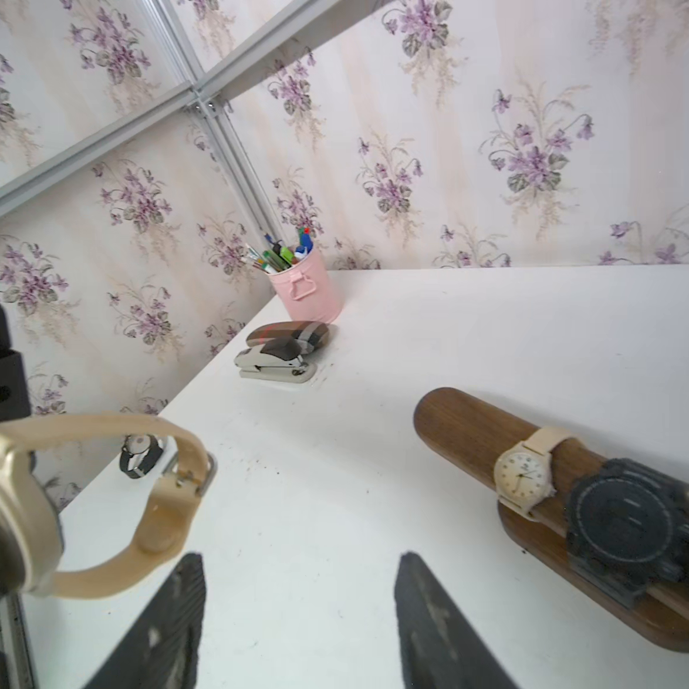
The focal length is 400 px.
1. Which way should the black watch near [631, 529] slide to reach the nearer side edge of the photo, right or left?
Right.
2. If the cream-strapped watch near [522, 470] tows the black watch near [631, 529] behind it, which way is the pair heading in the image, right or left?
Left.
